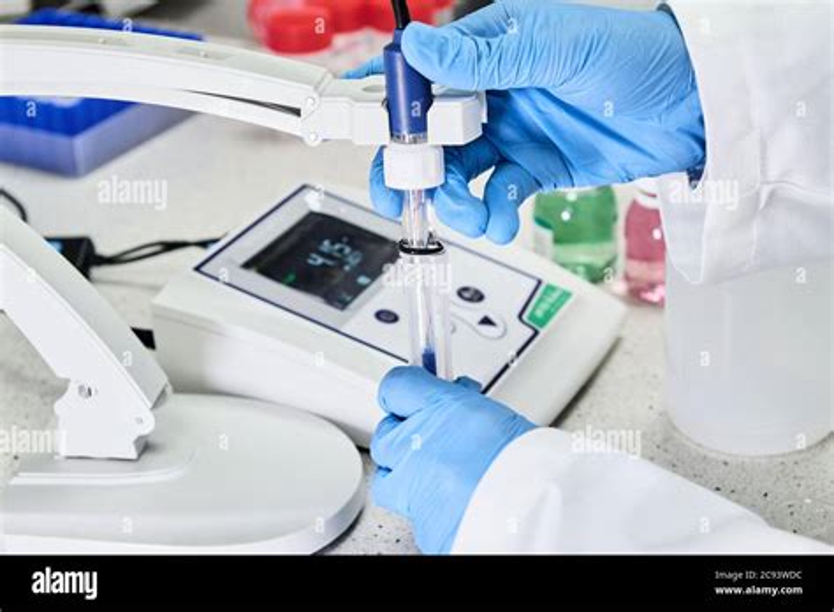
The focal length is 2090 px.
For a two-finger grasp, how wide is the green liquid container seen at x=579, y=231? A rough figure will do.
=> 0.05 m
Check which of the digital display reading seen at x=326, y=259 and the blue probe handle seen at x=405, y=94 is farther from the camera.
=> the digital display reading
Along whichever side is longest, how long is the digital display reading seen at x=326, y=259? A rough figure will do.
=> 0.08 m
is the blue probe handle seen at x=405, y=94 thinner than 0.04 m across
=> yep
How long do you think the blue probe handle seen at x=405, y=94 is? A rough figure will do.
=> 0.04 m
